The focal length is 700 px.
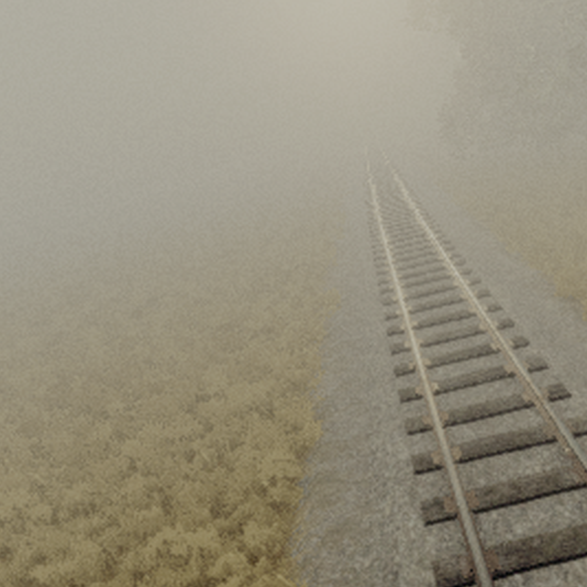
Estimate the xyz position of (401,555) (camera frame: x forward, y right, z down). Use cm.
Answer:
(740, 119, 291)

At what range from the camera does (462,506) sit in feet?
24.5

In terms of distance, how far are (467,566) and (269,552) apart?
3.28 meters

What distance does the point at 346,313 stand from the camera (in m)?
18.1

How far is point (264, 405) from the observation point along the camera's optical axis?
46.7ft

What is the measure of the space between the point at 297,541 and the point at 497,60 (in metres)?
30.4

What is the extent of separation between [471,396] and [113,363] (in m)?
11.1

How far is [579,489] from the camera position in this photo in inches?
295

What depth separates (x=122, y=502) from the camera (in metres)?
11.3

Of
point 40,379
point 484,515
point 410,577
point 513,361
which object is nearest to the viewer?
point 410,577

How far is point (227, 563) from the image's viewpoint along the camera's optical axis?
8.91 m

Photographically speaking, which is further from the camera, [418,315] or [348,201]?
[348,201]

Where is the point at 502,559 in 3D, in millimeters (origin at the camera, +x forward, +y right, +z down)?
(6653, 2124, 2717)

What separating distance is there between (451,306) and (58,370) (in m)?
11.7

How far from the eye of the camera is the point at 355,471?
9.81 meters

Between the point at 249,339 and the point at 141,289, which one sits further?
the point at 141,289

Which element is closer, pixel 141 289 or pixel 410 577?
pixel 410 577

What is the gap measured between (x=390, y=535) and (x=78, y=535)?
5.28 metres

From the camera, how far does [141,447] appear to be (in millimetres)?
12609

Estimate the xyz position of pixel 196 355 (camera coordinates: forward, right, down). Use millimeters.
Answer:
(17921, -2283, 1624)

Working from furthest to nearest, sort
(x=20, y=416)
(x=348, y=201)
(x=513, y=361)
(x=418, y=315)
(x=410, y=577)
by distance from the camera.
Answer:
(x=348, y=201), (x=20, y=416), (x=418, y=315), (x=513, y=361), (x=410, y=577)
